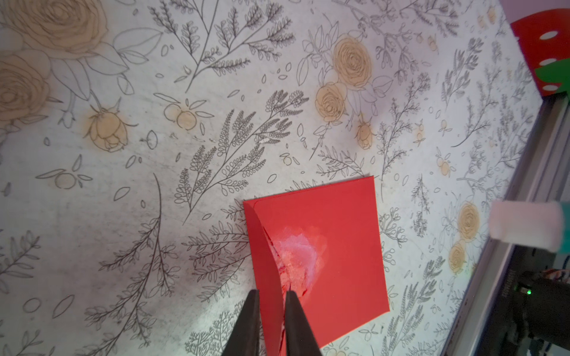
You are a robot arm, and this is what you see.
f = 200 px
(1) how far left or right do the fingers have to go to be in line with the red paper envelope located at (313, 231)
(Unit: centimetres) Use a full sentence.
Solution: Centering the tool tip on the red paper envelope located at (313, 231) calls for a sideways translation of 2.4 centimetres to the right.
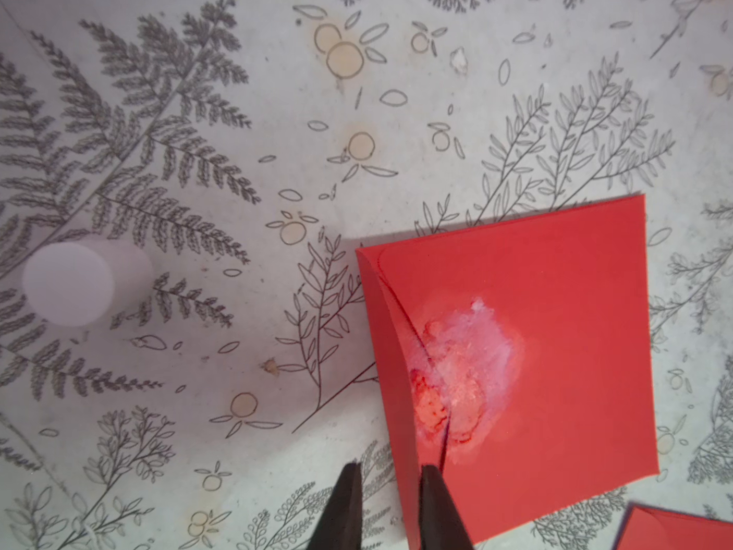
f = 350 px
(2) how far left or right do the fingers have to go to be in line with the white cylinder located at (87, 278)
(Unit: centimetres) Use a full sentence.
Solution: Centering the tool tip on the white cylinder located at (87, 278) calls for a sideways translation of 7.6 centimetres to the left.
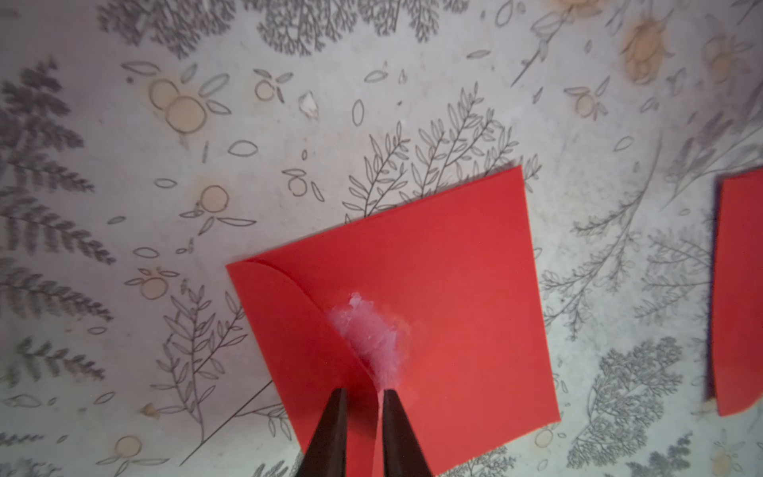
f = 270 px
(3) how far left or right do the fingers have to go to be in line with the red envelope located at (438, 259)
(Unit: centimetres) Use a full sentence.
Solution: Centering the tool tip on the red envelope located at (438, 259) calls for a sideways translation of 2.4 centimetres to the right.
